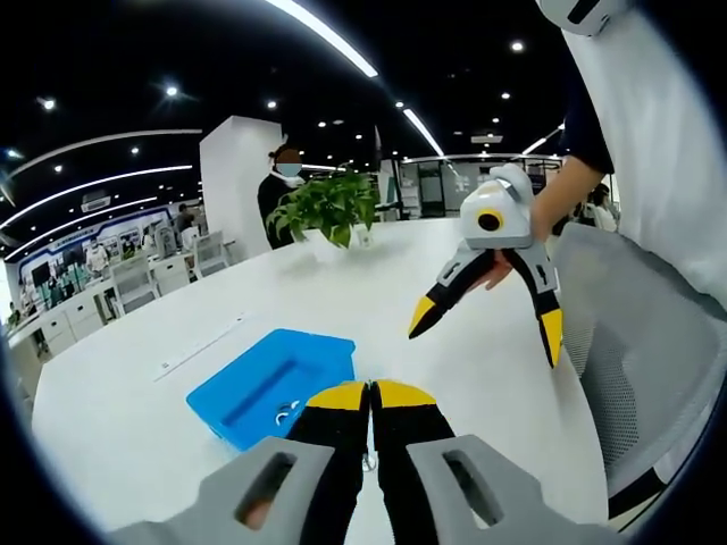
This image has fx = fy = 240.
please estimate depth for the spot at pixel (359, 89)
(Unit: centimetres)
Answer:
About 293.9 centimetres.
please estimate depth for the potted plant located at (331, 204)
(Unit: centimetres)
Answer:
About 71.1 centimetres.
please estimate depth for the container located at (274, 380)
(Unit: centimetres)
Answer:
About 26.5 centimetres.
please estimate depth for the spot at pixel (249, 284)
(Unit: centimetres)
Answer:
About 69.8 centimetres.
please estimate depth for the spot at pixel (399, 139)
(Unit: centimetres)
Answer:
About 484.6 centimetres.
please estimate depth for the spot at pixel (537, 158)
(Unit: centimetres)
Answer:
About 433.1 centimetres.
